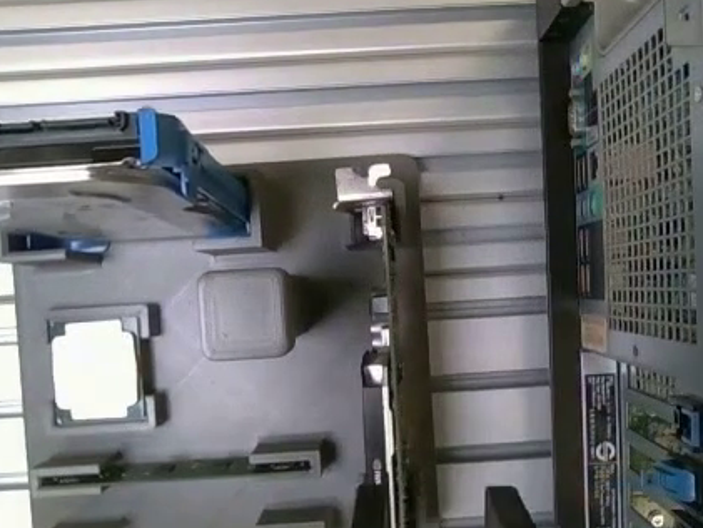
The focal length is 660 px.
Operator: I need the actual distance from the surface at x=693, y=246 to the memory stick at x=181, y=467, not the on-screen one. I need it in centimetres. Tell me briefly.
Robot: Somewhere around 26.5 centimetres.
Operator: Work out how far the surface at x=595, y=25 is from the camera's viewpoint. I need it in centimetres. Tell me briefly.
Robot: Roughly 29.8 centimetres.
Operator: Has the memory stick at x=181, y=467 got more than 20 centimetres of space between it and the camera? True or false?
Robot: True.
Operator: Compute the depth of the surface at x=555, y=226 in camera coordinates. I need it in centimetres. Tell me briefly.
Robot: The surface at x=555, y=226 sits about 33.5 centimetres away.
Operator: Give me the direct distance from the surface at x=555, y=226 to the surface at x=426, y=2. I need it in centimetres. Tell me briefly.
Robot: 14.0 centimetres or so.
